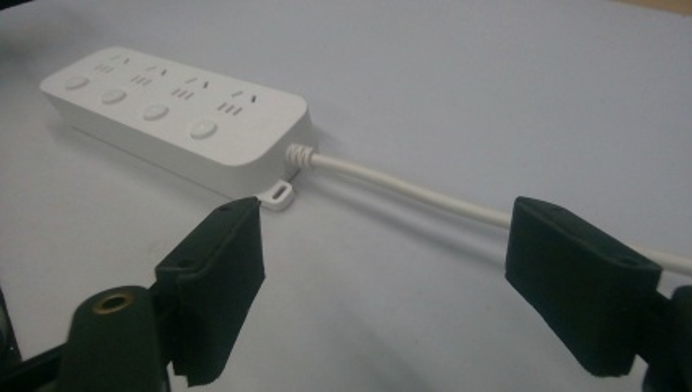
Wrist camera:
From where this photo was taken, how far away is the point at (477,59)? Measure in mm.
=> 290
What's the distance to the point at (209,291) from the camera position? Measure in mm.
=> 66
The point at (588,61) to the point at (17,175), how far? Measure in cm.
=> 43
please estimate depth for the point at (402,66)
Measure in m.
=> 0.29
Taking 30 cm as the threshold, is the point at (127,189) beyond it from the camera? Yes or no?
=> No
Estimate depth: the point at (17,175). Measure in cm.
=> 24
